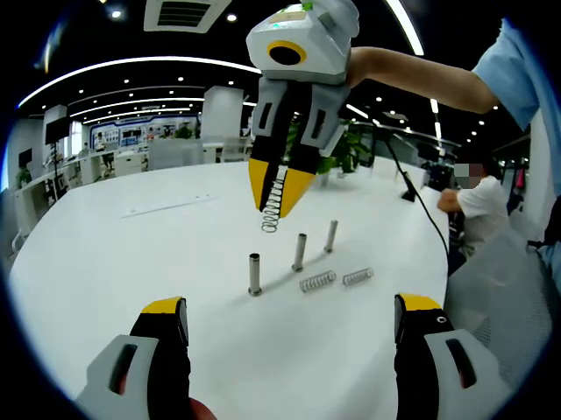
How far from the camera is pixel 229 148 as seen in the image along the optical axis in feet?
9.848

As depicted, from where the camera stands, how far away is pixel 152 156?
1.021m

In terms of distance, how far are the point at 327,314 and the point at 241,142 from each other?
3.443 meters

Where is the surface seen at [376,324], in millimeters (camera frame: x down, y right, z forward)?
(136, 108, 177)

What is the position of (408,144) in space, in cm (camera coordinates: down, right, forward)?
(-204.7, 362.6, 449.4)

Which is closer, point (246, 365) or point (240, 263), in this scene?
point (246, 365)

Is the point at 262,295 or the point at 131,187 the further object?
the point at 131,187

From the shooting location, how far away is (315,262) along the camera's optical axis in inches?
11.48

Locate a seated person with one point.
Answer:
[473, 206]

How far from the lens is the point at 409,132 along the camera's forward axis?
447.9 cm

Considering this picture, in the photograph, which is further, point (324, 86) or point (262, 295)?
point (262, 295)

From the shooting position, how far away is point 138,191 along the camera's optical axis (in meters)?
0.506

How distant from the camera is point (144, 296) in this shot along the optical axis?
167 mm

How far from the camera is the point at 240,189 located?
60.9cm

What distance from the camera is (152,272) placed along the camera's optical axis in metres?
0.209

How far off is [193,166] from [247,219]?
0.751 metres

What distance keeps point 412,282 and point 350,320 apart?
15.0cm

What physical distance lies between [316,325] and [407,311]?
0.134 m
